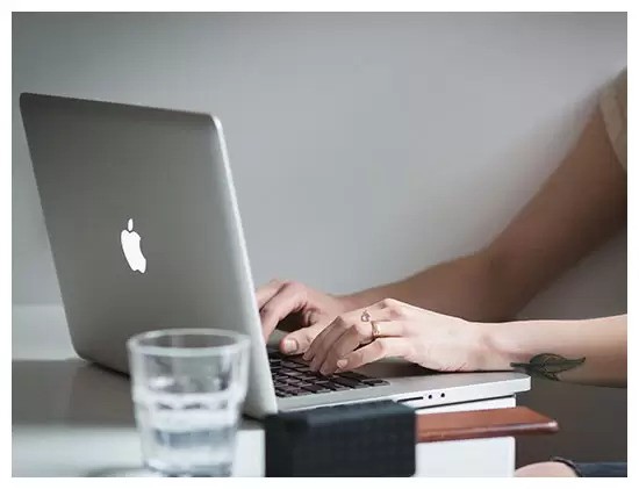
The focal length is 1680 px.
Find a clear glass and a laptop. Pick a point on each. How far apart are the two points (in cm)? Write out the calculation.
Clear glass: pixel (188, 398), depth ≈ 107.7 cm
Laptop: pixel (180, 253), depth ≈ 115.6 cm
Difference in the image plane ≈ 9.3 cm
Depth difference = 115.6 − 107.7 = 7.9 cm
Total distance = √(difference in the image plane² + depth difference²) = √(9.3² + 7.9²) = 12.2 cm
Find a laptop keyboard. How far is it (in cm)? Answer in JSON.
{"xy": [310, 380], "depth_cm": 123.6}
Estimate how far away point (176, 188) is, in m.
1.133
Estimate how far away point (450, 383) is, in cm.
123.3
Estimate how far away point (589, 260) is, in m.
1.579
